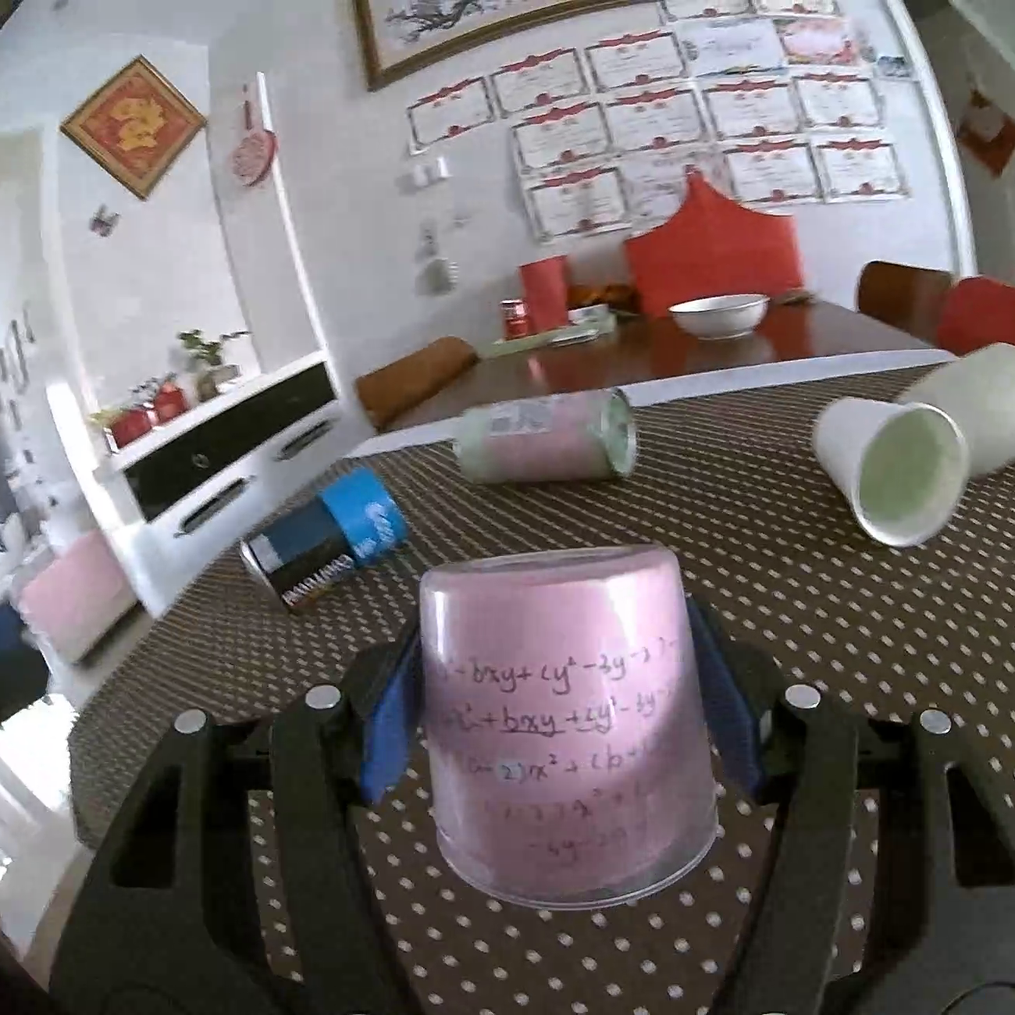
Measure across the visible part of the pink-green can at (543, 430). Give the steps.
Actual size ≈ 6.6 cm
Edge pixels: (541, 397), (548, 482)
Apparent size = √((548 - 541)² + (482 - 397)²) = 85 px
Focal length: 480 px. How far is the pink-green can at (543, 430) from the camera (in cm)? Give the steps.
Distance from the camera = focal length × actual size / apparent size = 480 × 6.6 / 85 = 37.3 cm
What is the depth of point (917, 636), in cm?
16.4
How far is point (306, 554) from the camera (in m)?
0.291
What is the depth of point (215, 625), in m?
0.314
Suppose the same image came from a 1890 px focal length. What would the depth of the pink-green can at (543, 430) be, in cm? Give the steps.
Distance from the camera = focal length × actual size / apparent size = 1890 × 6.6 / 85 = 146.8 cm
